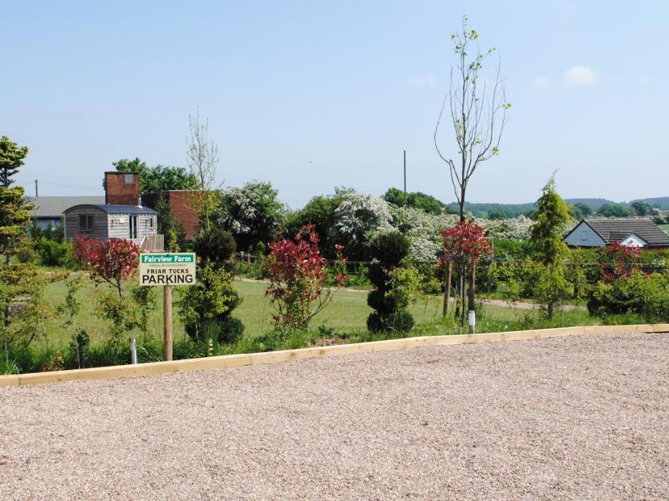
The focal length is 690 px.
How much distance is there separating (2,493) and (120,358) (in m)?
3.90

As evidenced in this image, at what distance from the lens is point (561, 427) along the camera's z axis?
613cm

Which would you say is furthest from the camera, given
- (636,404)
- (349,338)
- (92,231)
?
(92,231)

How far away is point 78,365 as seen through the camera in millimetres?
8150

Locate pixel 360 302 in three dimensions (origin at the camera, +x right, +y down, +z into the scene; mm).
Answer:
(664, 1323, 17408)

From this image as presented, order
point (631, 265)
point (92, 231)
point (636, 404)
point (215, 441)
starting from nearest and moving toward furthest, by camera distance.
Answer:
point (215, 441) < point (636, 404) < point (631, 265) < point (92, 231)

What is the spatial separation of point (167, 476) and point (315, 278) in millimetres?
5189

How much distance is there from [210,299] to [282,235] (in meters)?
20.8

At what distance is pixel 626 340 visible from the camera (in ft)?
34.5

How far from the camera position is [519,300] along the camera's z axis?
12.6 m

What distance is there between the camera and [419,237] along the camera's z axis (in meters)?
27.3

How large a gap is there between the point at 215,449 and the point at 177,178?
7404 centimetres

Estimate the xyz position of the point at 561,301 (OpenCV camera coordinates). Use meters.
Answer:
(4.04, 0.92, 12.30)

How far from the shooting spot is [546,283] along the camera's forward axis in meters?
11.9

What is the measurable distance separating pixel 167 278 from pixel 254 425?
2851 millimetres

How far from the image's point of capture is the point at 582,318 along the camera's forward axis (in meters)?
12.1

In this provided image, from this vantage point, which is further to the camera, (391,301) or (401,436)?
(391,301)

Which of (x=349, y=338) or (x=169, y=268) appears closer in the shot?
(x=169, y=268)

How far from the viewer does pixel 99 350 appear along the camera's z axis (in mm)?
8463

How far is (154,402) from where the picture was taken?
6.87 meters

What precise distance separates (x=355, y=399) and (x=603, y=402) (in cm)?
249

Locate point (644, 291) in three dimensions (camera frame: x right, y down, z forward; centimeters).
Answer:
(540, 71, 1206)

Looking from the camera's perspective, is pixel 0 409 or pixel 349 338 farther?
pixel 349 338
